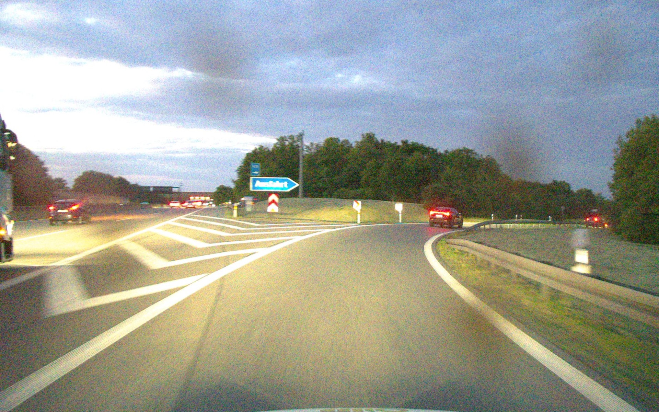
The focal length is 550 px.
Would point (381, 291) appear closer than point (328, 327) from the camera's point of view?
No

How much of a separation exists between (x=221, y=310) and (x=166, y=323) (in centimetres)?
107

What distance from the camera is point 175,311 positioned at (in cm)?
736

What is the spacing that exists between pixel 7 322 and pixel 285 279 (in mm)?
4794

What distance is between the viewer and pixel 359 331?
260 inches

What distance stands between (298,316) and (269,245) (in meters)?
9.88

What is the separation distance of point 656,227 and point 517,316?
46.8 m

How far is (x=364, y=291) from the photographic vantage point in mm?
9649

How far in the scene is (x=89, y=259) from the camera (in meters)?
13.5

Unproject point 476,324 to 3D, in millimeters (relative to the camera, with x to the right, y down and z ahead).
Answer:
(1860, 1522, 7289)

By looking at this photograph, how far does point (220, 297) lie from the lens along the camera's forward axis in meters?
8.33

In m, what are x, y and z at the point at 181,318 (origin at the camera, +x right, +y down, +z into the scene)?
(-1.90, 1.37, 6.87)

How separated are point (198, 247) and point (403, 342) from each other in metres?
11.2

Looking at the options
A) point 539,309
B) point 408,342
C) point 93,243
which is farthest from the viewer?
point 93,243

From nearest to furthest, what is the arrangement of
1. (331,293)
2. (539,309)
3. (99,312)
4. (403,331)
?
(403,331) → (99,312) → (539,309) → (331,293)

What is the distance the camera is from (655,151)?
4996 cm

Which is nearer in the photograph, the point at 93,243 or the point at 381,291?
the point at 381,291

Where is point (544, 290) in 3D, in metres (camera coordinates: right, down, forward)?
(3.62, 1.45, 9.60)

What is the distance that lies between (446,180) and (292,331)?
73.8 metres

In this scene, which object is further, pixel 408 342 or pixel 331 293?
pixel 331 293

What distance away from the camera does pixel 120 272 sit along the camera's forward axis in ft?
36.3

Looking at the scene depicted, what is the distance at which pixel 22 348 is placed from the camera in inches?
219

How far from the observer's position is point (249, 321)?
22.4 feet
